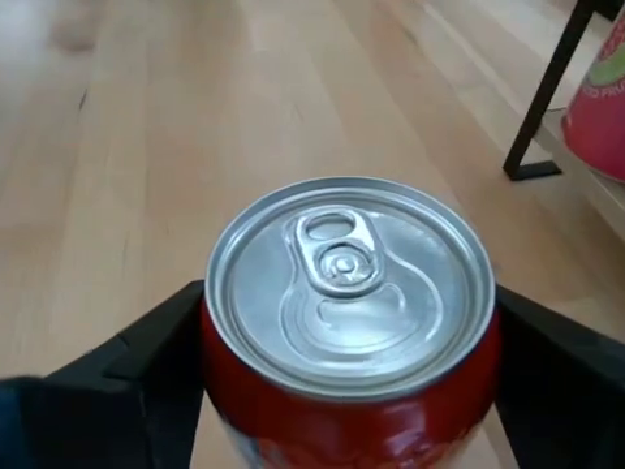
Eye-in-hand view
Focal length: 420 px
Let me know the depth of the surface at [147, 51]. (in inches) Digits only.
14.5
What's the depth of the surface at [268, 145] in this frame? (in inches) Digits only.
11.4
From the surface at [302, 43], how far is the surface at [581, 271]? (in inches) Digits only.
11.3
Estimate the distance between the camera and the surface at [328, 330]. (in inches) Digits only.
2.9
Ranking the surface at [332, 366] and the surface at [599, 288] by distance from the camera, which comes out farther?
surface at [599, 288]
